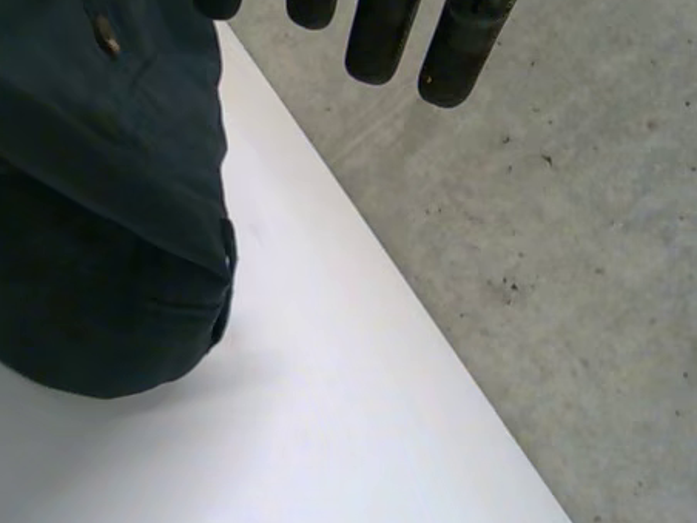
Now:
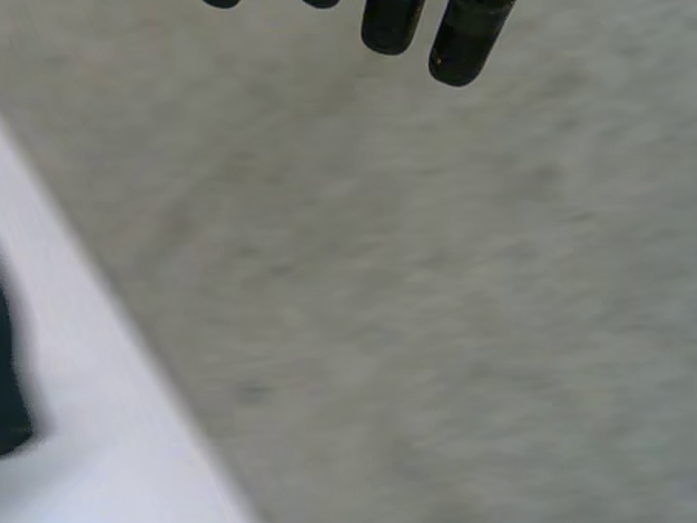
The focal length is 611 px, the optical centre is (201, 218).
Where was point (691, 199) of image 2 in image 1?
out of view
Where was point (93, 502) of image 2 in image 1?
[358, 341]
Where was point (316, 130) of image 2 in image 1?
[589, 3]
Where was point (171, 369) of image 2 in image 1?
[414, 269]
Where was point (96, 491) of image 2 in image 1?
[359, 334]
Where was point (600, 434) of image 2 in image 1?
out of view
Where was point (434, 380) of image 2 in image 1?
out of view
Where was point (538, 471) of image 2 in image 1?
out of view
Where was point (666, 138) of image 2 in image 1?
out of view
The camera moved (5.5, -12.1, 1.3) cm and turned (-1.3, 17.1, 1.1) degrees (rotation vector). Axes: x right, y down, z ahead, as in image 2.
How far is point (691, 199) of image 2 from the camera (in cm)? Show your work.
Same point in image 1: out of view, so can't triangulate
Depth by eye ≈ 48.1 cm
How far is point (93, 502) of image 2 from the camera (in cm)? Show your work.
Same point in image 1: (358, 341)
Lens distortion: small
Without the rotation = (358, 341) rotated by (1.3, -17.1, -1.1) degrees = (174, 322)
Disparity in y = 322 - 502 = -180 px
Pixels from centre = 322 - 218 = 104 px
Depth = (focal length · move down - pixels from centre · move ahead) / disparity = (611 · (-12.1) - 104 · 1.3) / (-180) = (-7393.1 - 135.2) / (-180) = -7528.3 / (-180) = 41.8 cm
